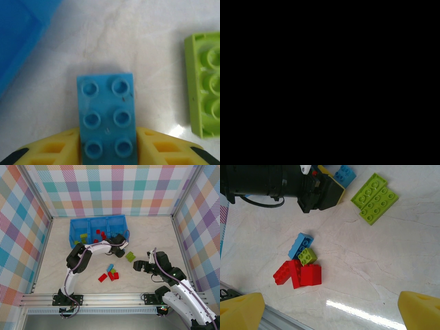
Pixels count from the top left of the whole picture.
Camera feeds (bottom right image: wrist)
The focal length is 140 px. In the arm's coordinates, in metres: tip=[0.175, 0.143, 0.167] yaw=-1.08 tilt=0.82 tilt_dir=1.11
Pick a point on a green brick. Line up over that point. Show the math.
Green brick: pixel (378, 199)
Spot straight below the gripper: (381, 282)
Offset right in the picture ≈ 0.010 m, after correcting for the viewing angle (in raw pixels, the point is left of the landing spot)
Offset up in the picture ≈ 0.140 m
Picture right, in the arm's axes = (cos(yaw), sin(yaw)) = (cos(-1.08), sin(-1.08)) = (0.471, -0.882)
Picture up, in the arm's axes = (-sin(yaw), cos(yaw)) = (0.882, 0.471)
Move = offset right · picture right + offset up · picture up = 0.010 · (0.471, -0.882) + 0.140 · (0.882, 0.471) = (0.128, 0.057) m
Target = tip + move = (0.175, 0.143) + (0.128, 0.057) = (0.303, 0.200) m
Distance to move = √(0.128² + 0.057²) = 0.140 m
Already lined up (within 0.02 m)? 0.140 ≥ 0.02, so no
